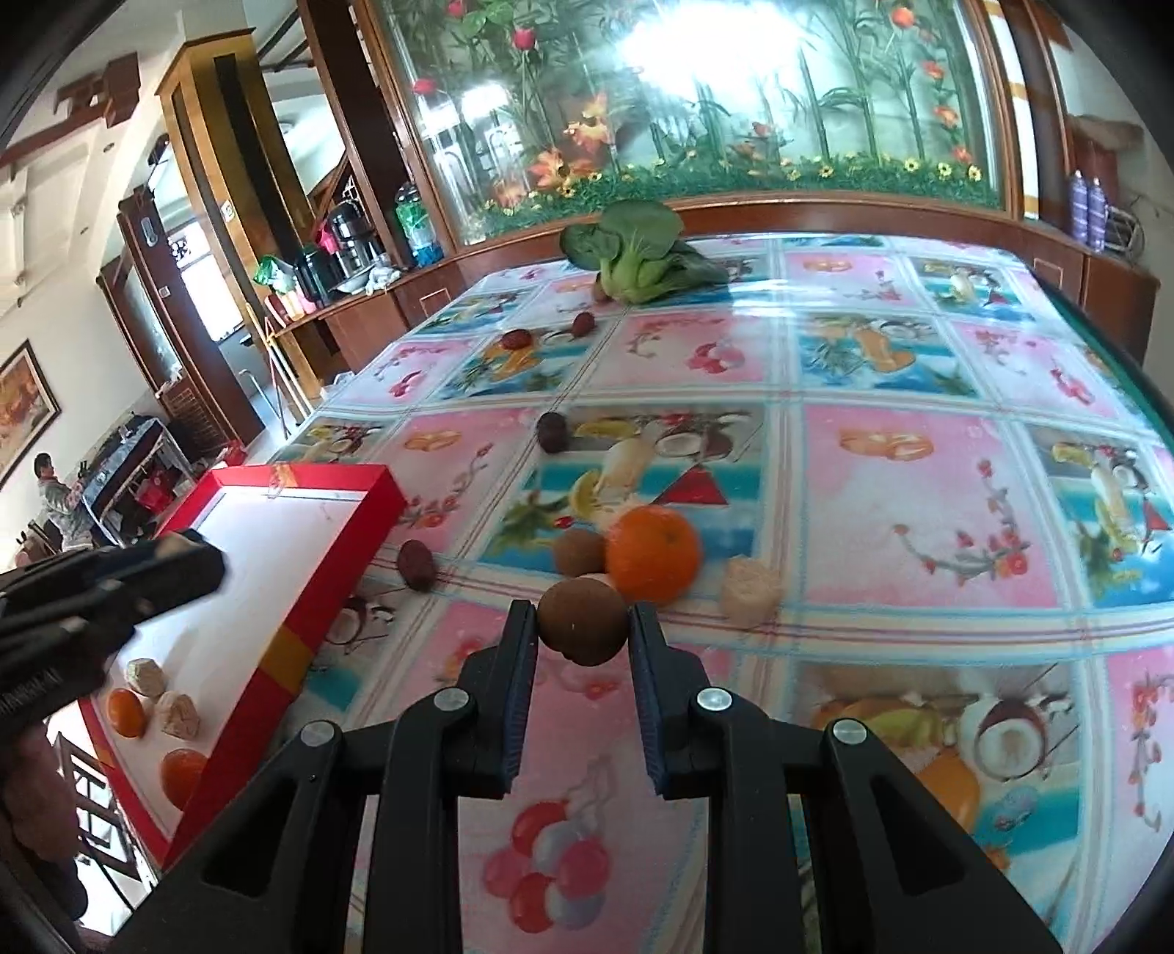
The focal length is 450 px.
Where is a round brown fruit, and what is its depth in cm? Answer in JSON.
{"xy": [580, 614], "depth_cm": 11.3}
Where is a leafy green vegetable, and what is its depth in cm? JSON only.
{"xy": [637, 249], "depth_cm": 37.0}
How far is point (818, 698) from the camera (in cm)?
12.0
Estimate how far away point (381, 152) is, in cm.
115.7
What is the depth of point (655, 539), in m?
0.154
